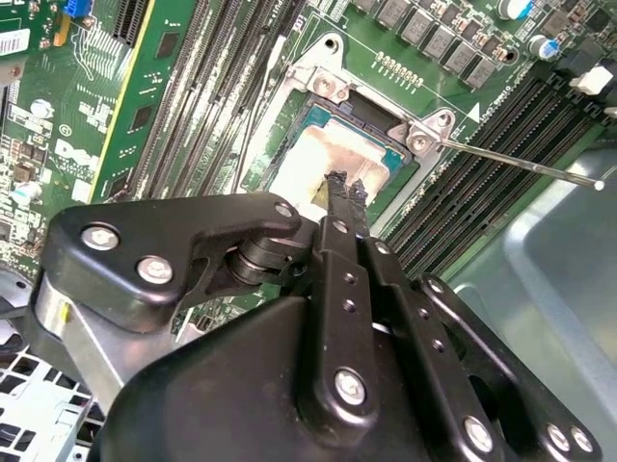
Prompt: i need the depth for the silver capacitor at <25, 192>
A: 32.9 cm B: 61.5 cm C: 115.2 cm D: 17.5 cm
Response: D

